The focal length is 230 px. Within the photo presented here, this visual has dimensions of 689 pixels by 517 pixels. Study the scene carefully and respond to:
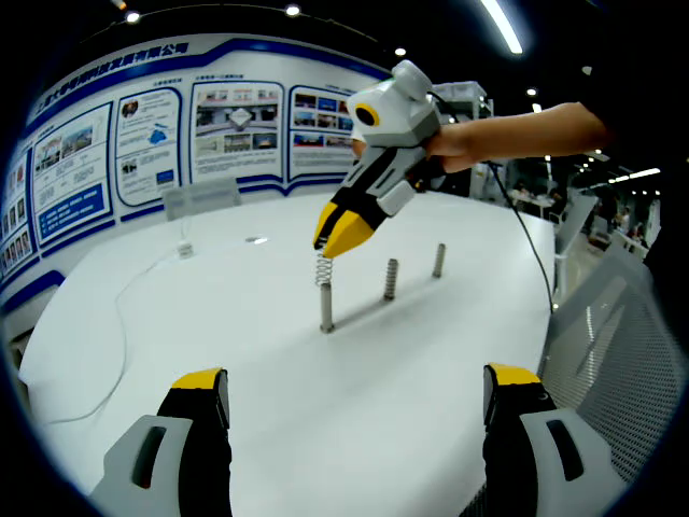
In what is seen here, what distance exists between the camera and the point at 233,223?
2.214 feet

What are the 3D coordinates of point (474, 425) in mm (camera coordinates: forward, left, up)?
(133, -101, -134)

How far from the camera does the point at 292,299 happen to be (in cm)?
30.2

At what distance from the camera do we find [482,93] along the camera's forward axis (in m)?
1.669

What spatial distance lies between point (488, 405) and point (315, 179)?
2.613 metres

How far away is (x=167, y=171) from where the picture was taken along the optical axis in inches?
54.51

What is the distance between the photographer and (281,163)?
2102 millimetres

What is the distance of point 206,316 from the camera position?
0.252 metres

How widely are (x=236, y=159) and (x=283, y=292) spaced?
2.047 metres

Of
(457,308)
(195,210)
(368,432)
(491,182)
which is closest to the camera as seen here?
(368,432)

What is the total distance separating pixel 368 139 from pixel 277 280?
0.248 meters

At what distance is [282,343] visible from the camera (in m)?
0.227

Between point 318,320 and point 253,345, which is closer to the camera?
point 253,345

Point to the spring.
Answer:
[321, 268]

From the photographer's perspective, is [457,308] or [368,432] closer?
[368,432]

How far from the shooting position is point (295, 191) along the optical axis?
2327 mm

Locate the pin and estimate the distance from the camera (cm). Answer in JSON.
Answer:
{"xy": [325, 307], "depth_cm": 23.3}

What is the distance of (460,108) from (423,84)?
8.720 ft

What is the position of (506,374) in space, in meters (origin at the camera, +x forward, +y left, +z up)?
(0.078, -0.072, -0.051)
